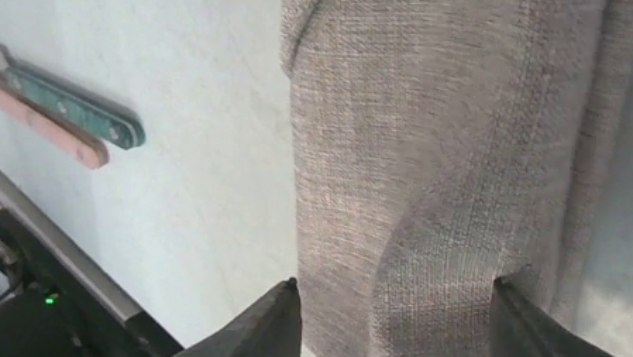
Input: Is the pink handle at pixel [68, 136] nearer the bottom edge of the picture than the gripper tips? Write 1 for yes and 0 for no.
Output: 0
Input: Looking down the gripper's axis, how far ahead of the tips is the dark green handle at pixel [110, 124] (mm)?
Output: 119
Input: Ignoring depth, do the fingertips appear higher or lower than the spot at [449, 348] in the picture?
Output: higher
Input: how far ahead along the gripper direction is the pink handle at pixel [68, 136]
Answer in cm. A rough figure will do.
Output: 14
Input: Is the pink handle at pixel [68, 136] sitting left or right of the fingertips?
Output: left
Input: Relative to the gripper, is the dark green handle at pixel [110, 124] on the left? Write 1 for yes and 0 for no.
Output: 1
